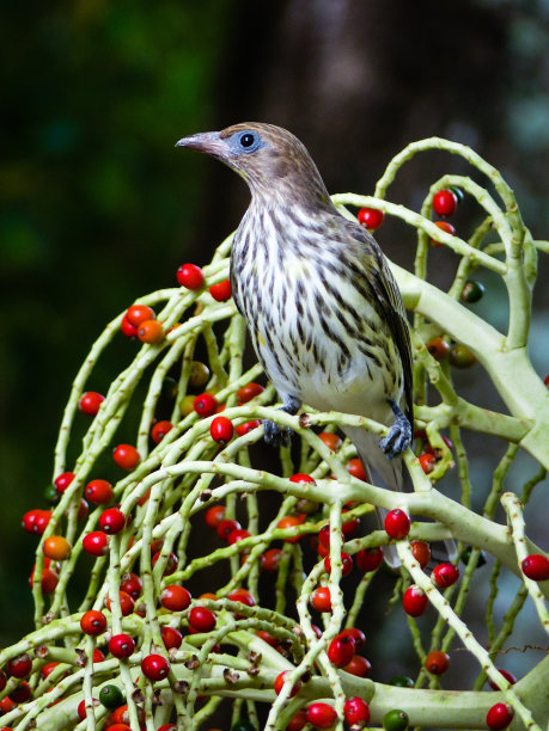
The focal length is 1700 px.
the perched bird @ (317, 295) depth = 85.2 centimeters
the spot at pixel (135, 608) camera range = 71.3 centimeters
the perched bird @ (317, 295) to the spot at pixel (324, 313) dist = 1.0 centimeters
